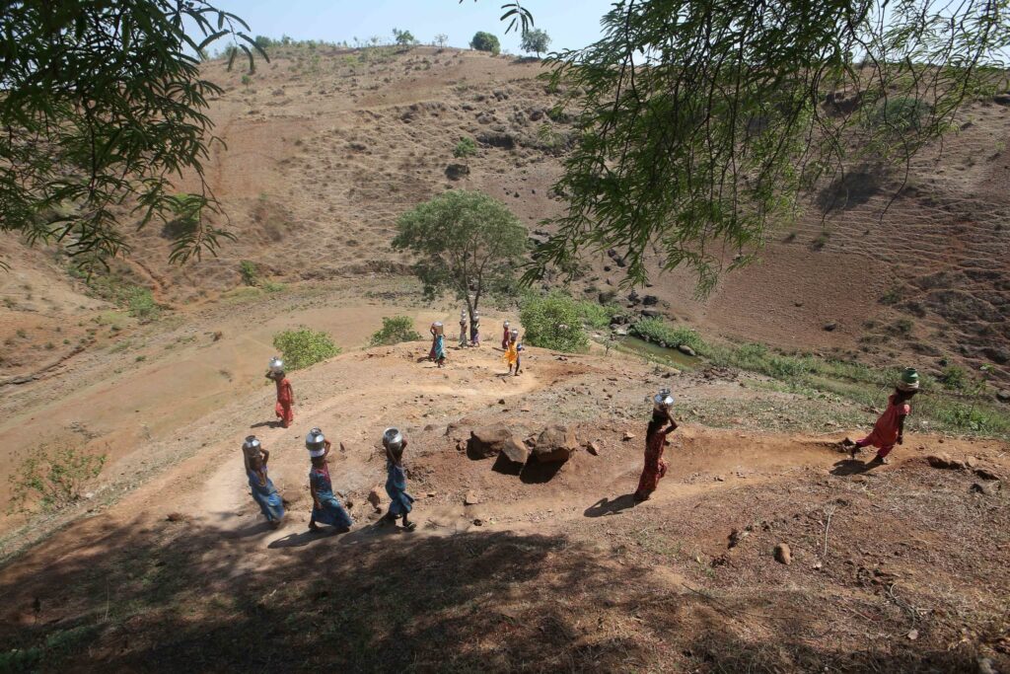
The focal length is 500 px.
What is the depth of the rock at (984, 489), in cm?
479.7
